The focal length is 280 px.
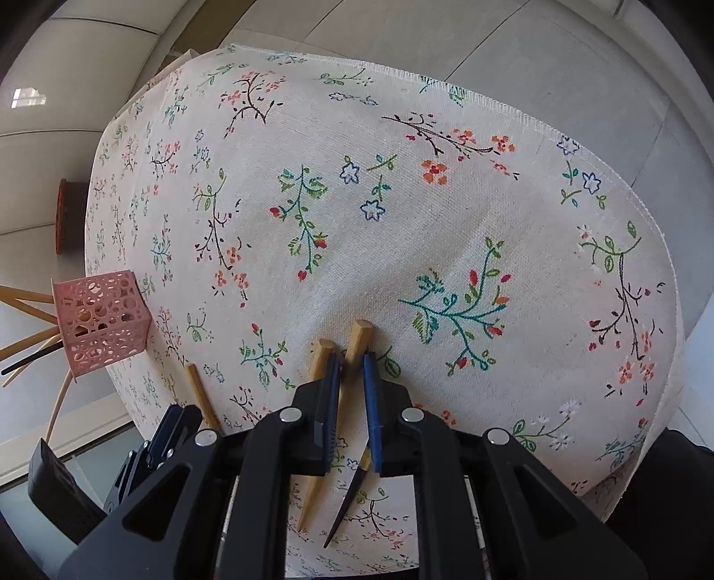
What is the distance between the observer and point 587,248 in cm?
7.9

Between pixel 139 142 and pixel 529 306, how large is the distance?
0.35 metres

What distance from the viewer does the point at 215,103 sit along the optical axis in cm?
13.3

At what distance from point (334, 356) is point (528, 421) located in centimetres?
9.5

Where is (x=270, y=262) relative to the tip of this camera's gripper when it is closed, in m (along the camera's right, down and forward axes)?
(-0.043, -0.053, 0.007)

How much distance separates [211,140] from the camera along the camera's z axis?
0.459ft

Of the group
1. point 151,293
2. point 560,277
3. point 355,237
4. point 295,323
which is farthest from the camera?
point 151,293

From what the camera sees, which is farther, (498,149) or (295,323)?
(295,323)

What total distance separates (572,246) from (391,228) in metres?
0.08

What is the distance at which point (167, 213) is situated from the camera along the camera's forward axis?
173 mm

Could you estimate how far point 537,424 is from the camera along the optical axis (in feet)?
0.31

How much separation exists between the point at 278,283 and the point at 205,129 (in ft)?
0.40

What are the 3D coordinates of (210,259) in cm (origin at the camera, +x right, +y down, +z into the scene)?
(-8.9, -2.2, 15.6)

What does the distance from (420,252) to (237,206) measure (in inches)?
4.00

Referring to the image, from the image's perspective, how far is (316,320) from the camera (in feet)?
0.43

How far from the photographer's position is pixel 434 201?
9.7cm

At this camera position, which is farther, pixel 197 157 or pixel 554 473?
pixel 197 157

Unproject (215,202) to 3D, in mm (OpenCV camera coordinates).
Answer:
(-83, -56, 146)

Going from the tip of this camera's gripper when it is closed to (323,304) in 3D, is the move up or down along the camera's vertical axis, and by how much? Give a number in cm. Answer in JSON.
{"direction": "up", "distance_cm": 3.2}

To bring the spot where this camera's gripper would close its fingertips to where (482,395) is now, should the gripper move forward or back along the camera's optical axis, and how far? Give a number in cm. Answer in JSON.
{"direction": "back", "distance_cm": 2.5}

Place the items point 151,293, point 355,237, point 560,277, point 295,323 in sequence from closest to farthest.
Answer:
point 560,277 < point 355,237 < point 295,323 < point 151,293

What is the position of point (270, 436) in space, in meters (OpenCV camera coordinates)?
(-0.021, 0.036, 0.062)

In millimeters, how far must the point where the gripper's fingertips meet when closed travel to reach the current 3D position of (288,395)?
48

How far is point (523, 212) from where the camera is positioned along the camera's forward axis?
3.37 inches

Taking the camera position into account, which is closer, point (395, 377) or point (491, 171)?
point (491, 171)

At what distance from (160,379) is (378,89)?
1.076 ft

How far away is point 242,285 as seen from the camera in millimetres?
148
